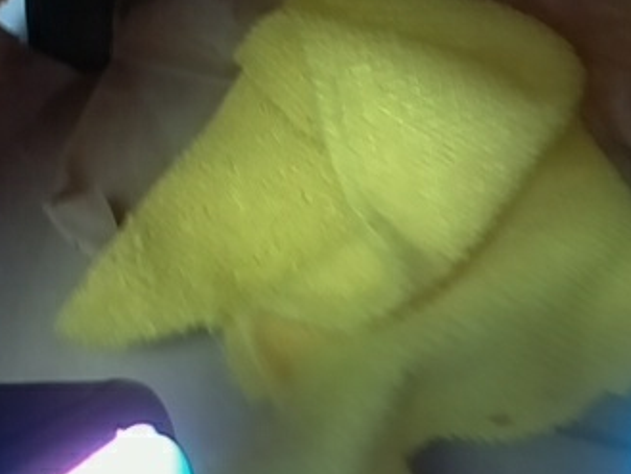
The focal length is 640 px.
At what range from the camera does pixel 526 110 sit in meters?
0.102

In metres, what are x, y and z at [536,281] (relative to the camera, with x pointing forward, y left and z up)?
(0.105, -0.037, -0.008)

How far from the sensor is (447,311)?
10.0 centimetres

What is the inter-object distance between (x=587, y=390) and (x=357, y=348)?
0.046 metres

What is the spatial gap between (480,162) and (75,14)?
0.083 m

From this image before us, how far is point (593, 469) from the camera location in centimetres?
12.3

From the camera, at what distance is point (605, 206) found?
4.43 inches

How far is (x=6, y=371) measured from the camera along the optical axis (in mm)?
134

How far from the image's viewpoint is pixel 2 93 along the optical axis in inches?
4.98

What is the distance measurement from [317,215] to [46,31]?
0.211 feet

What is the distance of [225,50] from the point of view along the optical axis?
12.6 centimetres

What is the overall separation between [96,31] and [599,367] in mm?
116

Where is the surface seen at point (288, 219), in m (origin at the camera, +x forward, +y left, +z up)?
(0.123, 0.005, 0.003)

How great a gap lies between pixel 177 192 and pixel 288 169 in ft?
0.071

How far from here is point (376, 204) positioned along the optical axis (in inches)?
4.06

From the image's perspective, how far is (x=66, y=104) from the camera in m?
0.131

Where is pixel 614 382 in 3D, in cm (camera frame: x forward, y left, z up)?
(11.3, -5.5, -2.8)

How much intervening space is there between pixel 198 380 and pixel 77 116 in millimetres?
58
